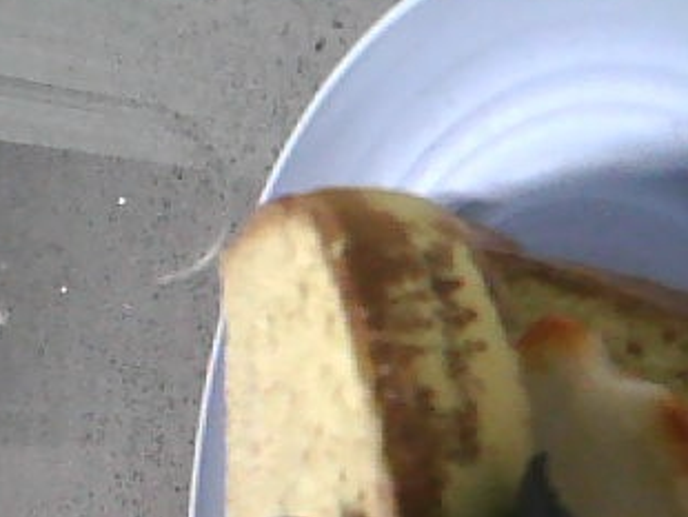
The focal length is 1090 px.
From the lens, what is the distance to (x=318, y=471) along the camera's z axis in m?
0.108

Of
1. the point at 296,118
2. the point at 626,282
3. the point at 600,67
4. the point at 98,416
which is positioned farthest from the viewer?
the point at 98,416

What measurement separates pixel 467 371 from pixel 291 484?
0.089ft

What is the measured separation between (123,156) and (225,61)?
99mm

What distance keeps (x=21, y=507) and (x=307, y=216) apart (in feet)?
1.533

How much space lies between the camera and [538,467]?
10.0 cm

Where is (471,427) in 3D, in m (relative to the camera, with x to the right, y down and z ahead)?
(0.012, 0.015, 0.099)

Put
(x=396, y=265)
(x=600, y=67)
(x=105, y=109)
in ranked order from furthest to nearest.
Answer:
(x=105, y=109) > (x=600, y=67) > (x=396, y=265)

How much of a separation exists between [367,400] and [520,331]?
0.120 feet

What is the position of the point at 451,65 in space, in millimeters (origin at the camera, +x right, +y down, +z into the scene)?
(20, -36, 207)

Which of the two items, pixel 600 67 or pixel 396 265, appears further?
pixel 600 67

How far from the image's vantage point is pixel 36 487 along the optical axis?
1.685 feet

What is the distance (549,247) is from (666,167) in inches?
1.28

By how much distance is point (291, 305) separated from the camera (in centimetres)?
11.6

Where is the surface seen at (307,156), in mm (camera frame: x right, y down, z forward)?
(-8, -22, 240)

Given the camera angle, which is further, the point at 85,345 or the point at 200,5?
the point at 85,345

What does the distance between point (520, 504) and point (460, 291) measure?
0.021m

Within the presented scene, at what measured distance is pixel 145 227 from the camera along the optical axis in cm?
40.7

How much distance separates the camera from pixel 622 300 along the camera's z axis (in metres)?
0.140

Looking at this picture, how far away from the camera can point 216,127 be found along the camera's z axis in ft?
1.171

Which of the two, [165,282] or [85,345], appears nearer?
[165,282]

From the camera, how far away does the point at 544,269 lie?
5.47 inches

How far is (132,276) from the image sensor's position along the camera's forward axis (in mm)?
417
